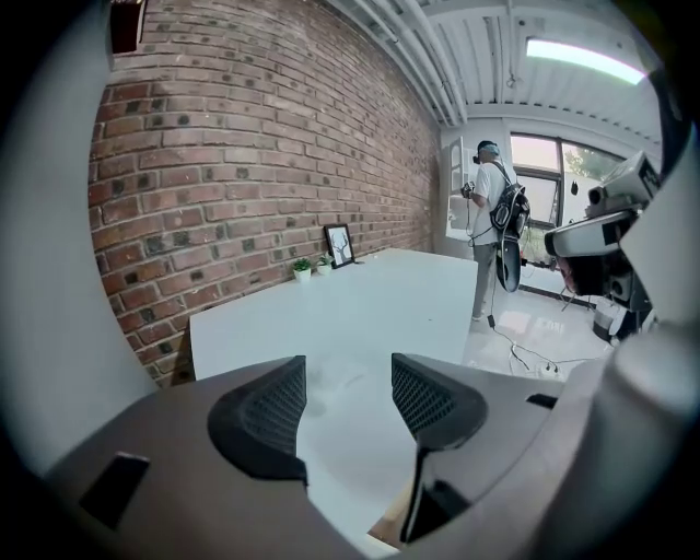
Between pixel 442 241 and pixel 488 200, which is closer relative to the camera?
pixel 488 200

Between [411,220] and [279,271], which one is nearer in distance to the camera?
[279,271]

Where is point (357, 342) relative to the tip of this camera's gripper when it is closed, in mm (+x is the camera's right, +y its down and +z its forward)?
(5, 74, 205)

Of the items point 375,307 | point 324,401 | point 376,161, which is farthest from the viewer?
point 376,161

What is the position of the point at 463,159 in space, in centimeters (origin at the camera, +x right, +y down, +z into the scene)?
(133.9, -142.9, 148.9)

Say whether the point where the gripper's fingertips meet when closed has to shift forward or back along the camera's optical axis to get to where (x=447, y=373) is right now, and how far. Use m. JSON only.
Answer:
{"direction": "back", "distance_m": 0.046}

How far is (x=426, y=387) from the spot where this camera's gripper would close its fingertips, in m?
0.053

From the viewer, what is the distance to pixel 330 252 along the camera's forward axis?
73.3cm

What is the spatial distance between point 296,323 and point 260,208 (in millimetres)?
396

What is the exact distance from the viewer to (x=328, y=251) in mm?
733

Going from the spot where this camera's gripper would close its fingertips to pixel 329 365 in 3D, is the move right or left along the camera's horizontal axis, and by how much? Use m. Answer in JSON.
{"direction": "left", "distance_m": 0.044}

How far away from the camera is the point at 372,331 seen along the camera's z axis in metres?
0.345

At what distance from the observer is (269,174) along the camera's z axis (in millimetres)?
475

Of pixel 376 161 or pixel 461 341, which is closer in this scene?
pixel 461 341

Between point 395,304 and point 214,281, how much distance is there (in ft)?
1.788

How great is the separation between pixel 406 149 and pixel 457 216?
1208mm

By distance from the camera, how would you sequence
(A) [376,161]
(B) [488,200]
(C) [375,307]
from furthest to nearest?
1. (B) [488,200]
2. (A) [376,161]
3. (C) [375,307]

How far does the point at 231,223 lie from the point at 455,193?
2.295m

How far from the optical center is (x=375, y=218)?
1.021m

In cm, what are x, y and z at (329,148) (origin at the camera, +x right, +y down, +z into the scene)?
(-9.4, -58.7, 62.6)

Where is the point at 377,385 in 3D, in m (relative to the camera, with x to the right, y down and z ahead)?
(0.041, 0.162, 0.223)

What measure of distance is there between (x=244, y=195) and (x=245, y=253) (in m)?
0.186

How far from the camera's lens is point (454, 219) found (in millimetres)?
1903

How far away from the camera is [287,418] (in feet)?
0.225

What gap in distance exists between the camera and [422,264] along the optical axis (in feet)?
2.647

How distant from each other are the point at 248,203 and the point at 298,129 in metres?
0.360

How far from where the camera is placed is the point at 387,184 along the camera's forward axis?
105.2 cm
